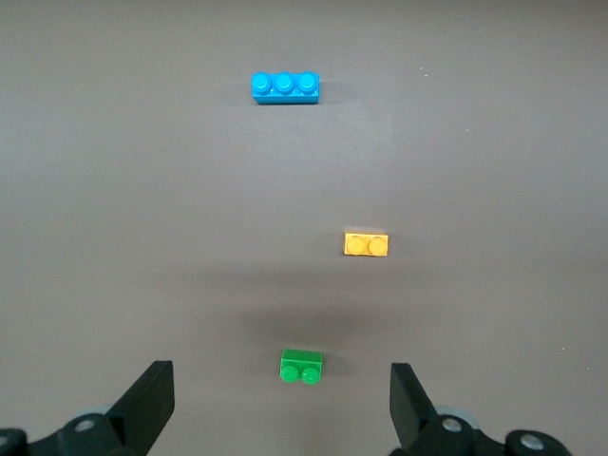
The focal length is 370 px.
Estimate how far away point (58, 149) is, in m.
0.570
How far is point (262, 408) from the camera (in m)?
0.615
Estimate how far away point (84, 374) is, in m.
0.617
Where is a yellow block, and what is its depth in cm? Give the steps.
Position in the image: (370, 244)
Endpoints: (344, 243), (387, 244)
Span in pixels = √((387 - 344)² + (244 - 243)²) = 43 px
Actual span ≈ 6.3 cm
Distance = focal length × actual span / span in pixels = 370 × 6.3 / 43 = 54.2 cm
